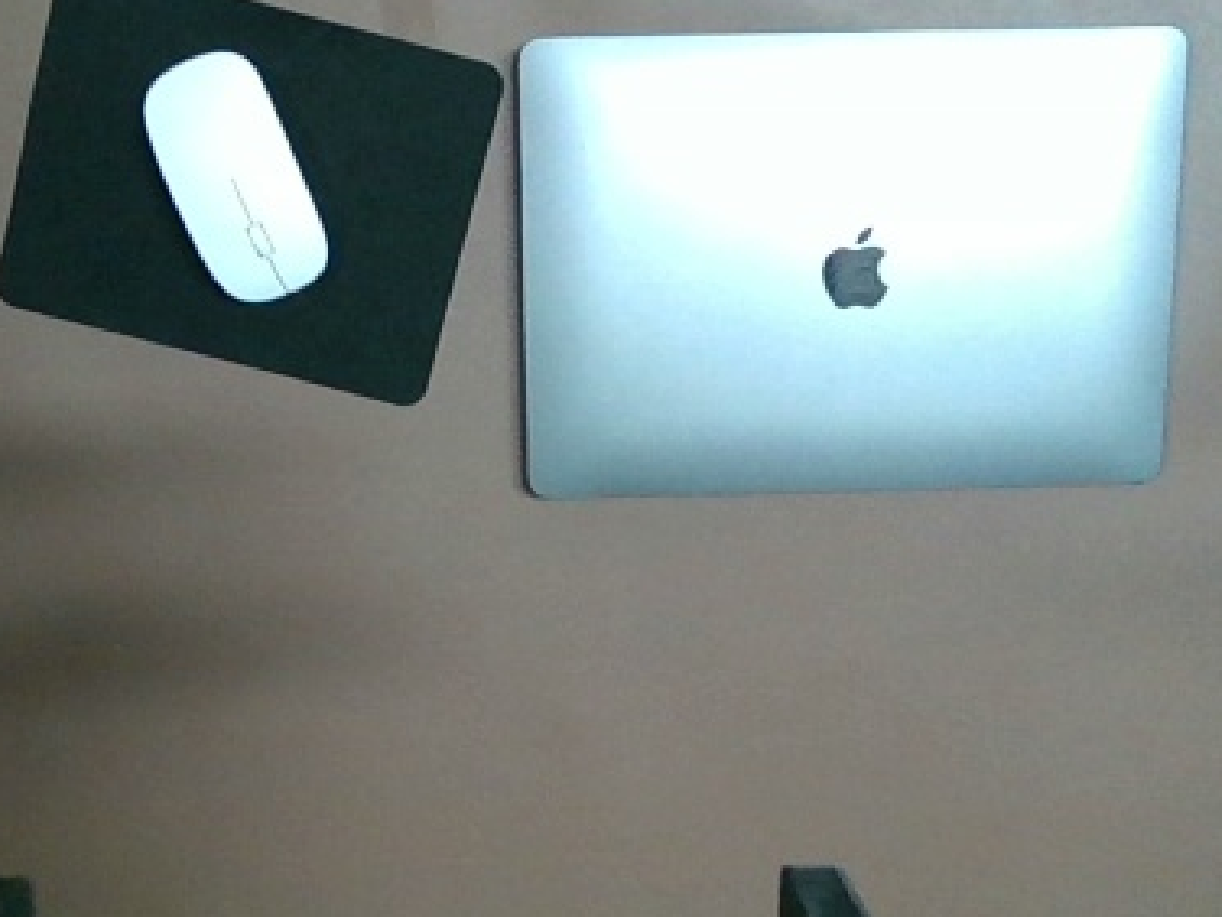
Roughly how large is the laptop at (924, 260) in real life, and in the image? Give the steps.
Real span ≈ 30.2 cm
Endpoints: (524, 268), (1174, 256)
Span in the image = √((1174 − 524)² + (268 − 256)²) = 650 px
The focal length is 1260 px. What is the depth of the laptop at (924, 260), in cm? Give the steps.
Depth = focal length × real span ÷ span in the image = 1260 × 30.2 ÷ 650 = 58.5 cm
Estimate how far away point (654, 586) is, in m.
0.613
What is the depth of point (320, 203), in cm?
58.0
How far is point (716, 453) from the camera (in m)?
0.595
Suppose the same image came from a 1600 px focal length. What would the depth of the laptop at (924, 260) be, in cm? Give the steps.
Depth = focal length × real span ÷ span in the image = 1600 × 30.2 ÷ 650 = 74.3 cm
